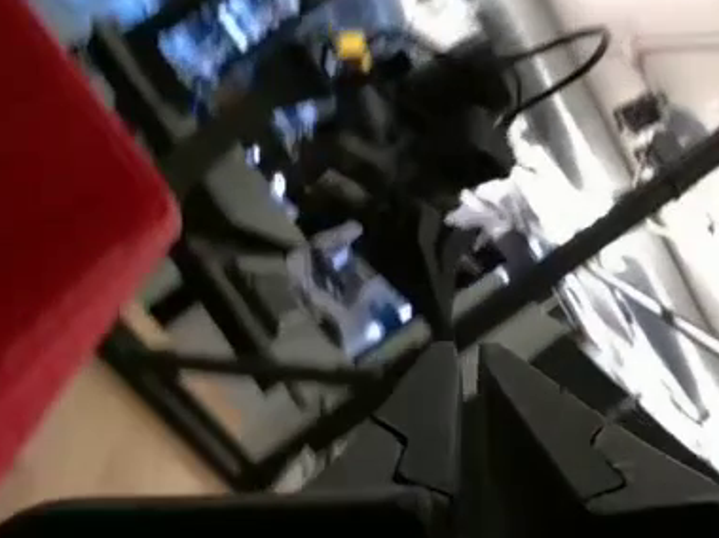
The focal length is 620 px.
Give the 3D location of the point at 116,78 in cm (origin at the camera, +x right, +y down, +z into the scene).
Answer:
(-42.4, -33.6, 110.8)

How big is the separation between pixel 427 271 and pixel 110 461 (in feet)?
1.32

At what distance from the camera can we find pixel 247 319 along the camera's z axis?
3.488 ft

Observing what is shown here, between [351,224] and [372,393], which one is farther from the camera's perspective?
[372,393]

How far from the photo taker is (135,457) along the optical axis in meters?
0.66

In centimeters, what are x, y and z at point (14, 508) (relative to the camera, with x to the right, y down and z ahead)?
(-25.6, 17.9, 48.2)

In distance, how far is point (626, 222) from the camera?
0.75m

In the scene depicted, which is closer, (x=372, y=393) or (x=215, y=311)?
(x=372, y=393)

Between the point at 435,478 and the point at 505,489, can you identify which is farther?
the point at 505,489

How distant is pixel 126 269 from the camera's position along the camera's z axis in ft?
1.26

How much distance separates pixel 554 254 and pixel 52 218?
555mm

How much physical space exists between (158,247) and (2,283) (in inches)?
7.40

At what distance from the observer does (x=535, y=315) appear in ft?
14.33

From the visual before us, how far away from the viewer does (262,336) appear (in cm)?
106.1

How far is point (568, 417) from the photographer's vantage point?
74mm

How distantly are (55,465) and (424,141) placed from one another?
1.362ft

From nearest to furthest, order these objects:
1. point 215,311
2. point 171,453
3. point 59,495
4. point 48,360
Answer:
point 48,360 < point 59,495 < point 171,453 < point 215,311

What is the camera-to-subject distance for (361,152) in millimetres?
408

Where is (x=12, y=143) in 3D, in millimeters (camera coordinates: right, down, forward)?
(-284, -104, 525)

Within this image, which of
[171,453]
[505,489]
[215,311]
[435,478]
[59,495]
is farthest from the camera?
[215,311]

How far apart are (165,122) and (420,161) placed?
2.605ft

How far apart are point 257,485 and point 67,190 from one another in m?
0.44

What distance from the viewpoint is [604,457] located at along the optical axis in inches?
2.51
